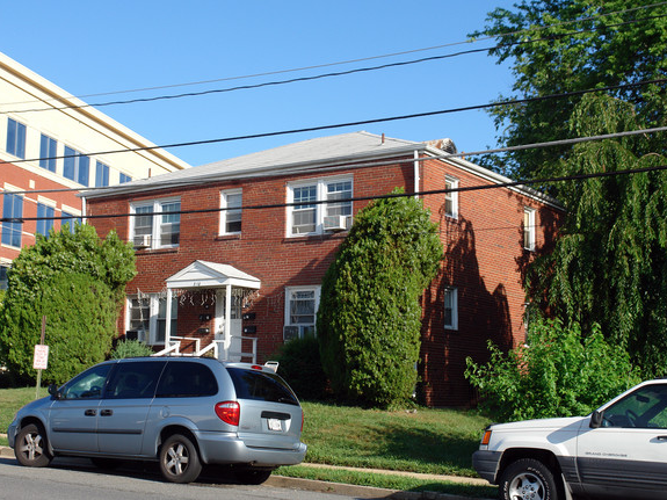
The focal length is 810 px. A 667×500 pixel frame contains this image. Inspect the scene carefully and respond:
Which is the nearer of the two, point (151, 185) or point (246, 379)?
point (246, 379)

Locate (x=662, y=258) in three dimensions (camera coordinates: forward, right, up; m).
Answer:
(17.52, 7.03, -0.17)

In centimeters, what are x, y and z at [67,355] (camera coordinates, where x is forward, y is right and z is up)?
(2391, -785, -312)

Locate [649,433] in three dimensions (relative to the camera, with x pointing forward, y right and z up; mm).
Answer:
(8649, 3323, -1931)

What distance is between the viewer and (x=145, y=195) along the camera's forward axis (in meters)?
27.6

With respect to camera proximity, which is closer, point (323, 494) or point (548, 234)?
point (323, 494)

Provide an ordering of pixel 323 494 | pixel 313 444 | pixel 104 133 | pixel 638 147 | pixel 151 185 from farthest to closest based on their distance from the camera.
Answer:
pixel 104 133 > pixel 151 185 > pixel 638 147 > pixel 313 444 > pixel 323 494

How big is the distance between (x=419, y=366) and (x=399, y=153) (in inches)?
229

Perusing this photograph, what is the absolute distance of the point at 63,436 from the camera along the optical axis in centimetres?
1249

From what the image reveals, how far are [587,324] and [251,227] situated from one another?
10860 mm

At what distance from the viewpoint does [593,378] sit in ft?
42.2

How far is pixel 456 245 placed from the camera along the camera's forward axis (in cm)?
2389

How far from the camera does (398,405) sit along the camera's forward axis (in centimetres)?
1985

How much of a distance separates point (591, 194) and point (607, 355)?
17.6ft

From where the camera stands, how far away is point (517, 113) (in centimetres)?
3192

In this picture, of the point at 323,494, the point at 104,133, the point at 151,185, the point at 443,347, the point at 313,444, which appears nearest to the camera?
the point at 323,494

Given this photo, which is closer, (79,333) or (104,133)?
(79,333)

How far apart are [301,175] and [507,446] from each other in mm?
15795

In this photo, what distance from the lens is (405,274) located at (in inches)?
789

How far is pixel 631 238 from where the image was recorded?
17.5m

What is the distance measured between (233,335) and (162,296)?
10.6 feet

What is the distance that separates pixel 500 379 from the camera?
1320 centimetres

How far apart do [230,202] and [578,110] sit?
11625mm
